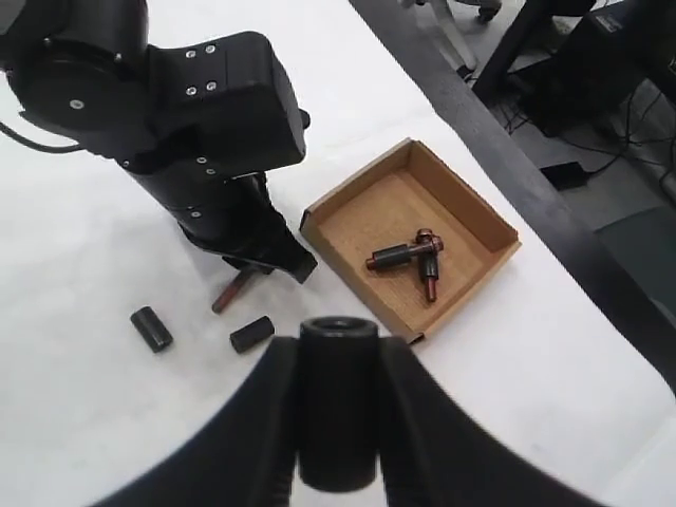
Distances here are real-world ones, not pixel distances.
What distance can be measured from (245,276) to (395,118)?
0.266m

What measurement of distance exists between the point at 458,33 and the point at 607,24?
0.448 m

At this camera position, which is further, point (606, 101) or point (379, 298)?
point (606, 101)

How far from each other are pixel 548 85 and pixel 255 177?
4.929 feet

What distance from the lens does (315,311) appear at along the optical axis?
1.508ft

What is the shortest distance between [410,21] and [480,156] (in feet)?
0.727

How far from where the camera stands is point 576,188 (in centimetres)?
162.5

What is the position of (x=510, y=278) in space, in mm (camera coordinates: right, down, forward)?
(177, 49, 529)

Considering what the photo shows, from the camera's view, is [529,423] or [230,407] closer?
[230,407]

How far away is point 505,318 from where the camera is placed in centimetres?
50.5

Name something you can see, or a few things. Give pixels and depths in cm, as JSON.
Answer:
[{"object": "black sleeve", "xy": [336, 424], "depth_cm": 10.8}]

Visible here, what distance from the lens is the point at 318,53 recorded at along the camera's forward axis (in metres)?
0.616

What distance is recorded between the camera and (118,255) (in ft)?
1.445

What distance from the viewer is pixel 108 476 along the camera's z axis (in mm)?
364

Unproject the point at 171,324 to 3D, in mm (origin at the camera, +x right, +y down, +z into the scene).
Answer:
(-135, 77, 423)

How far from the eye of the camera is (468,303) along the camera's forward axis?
0.503 metres

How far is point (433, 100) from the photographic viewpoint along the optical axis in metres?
0.628
